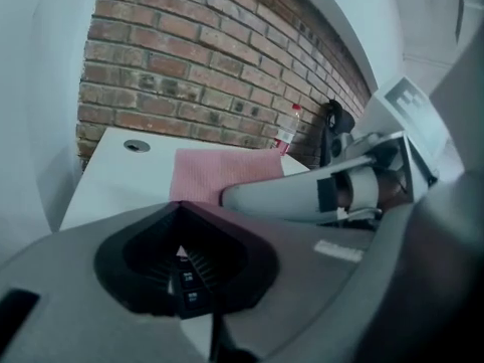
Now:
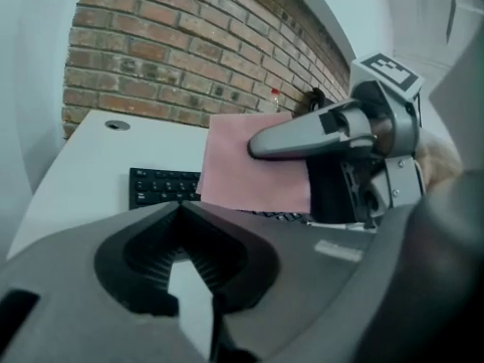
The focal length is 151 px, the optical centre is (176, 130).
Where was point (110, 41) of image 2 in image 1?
[129, 56]
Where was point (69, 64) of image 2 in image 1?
[85, 80]
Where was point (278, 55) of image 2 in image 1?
[297, 68]
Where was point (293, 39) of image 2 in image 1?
[311, 51]
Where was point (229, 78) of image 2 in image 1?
[249, 94]
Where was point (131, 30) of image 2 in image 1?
[150, 44]
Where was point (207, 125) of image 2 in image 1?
[226, 141]
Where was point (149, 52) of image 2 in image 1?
[168, 68]
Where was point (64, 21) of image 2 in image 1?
[79, 33]
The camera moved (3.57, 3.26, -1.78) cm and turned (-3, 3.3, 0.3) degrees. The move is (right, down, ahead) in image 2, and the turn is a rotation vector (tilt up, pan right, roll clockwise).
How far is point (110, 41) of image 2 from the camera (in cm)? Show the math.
Same point in image 1: (129, 56)
Lens distortion: too large to triangulate
Depth by eye ≈ 38.0 cm
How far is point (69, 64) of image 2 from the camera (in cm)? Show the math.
Same point in image 1: (85, 80)
Lens distortion: too large to triangulate
Depth by eye ≈ 37.1 cm
